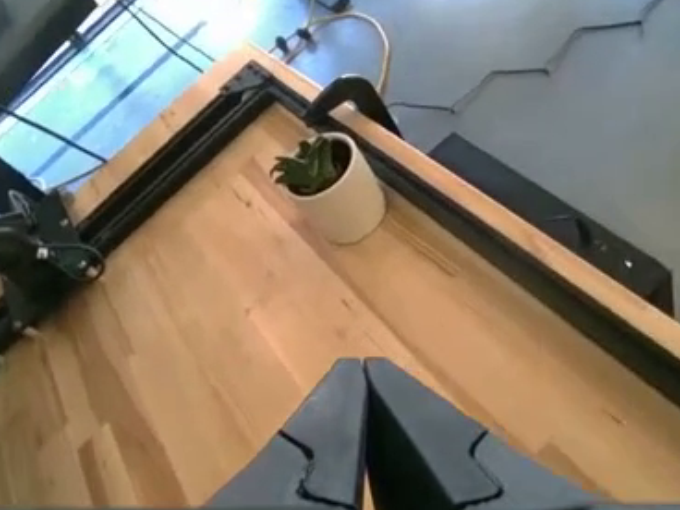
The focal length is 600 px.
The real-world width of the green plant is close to 5.9 centimeters.
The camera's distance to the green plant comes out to 52.9 centimeters.
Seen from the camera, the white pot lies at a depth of 53.2 centimeters.
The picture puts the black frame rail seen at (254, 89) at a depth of 75.3 centimeters.
